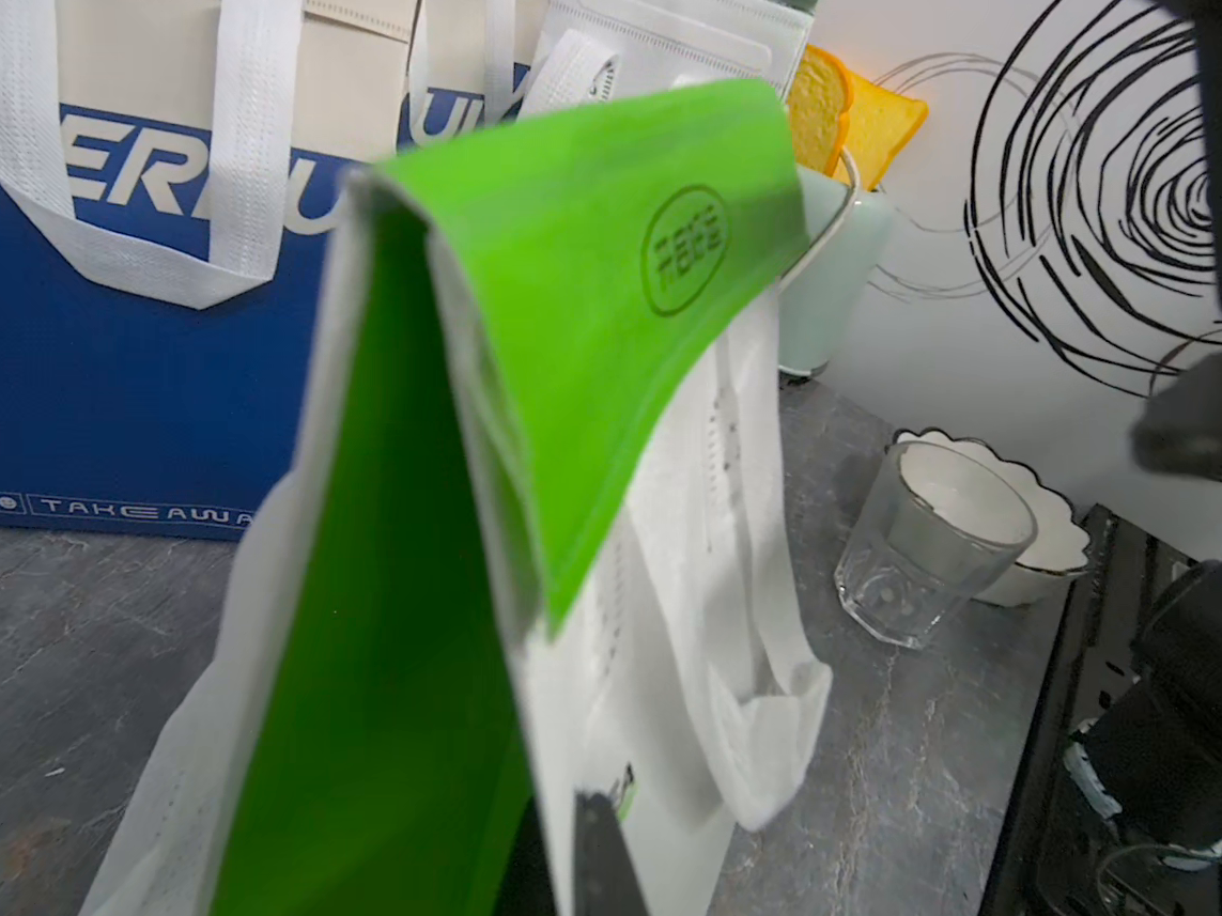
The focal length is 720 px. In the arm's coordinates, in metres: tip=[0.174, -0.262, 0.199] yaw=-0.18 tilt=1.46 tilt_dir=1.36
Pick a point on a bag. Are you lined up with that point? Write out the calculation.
Bag: at (74, 312)
Going straight down, the gripper lands: below the picture
Gap right in the picture ≈ -0.177 m
Gap up in the picture ≈ 0.202 m
Picture right, in the arm's axes = (cos(yaw), sin(yaw)) = (cos(-0.18), sin(-0.18)) = (0.984, -0.179)
Picture up, in the arm's axes = (-sin(yaw), cos(yaw)) = (0.179, 0.984)
Move = gap right × picture right + gap up × picture up = -0.177 × (0.984, -0.179) + 0.202 × (0.179, 0.984) = (-0.138, 0.230) m
New position = tip + move = (0.174, -0.262) + (-0.138, 0.230) = (0.036, -0.032) m
Length of the move = √((-0.138)² + 0.230²) = 0.268 m
Lined up (within 0.02 m)? 0.268 ≥ 0.02, so no
